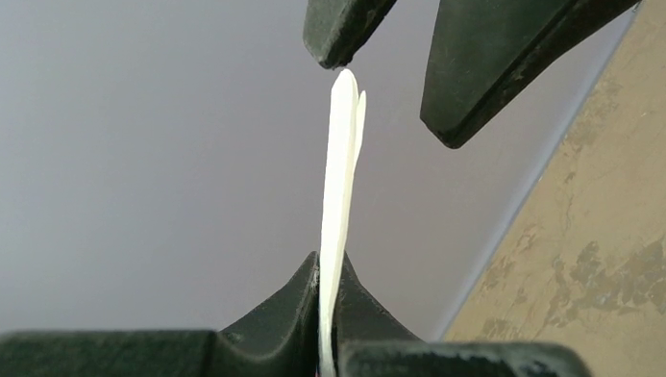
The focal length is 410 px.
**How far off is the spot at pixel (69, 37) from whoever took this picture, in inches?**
22.8 in.

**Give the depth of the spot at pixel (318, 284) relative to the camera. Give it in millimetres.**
Roughly 112 mm.

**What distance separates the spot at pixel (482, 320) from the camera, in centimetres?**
It's 64.8 cm away.

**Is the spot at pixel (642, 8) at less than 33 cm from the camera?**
no

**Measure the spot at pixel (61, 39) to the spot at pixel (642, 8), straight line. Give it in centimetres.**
approx 97.3 cm

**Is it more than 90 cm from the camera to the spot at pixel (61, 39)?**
no

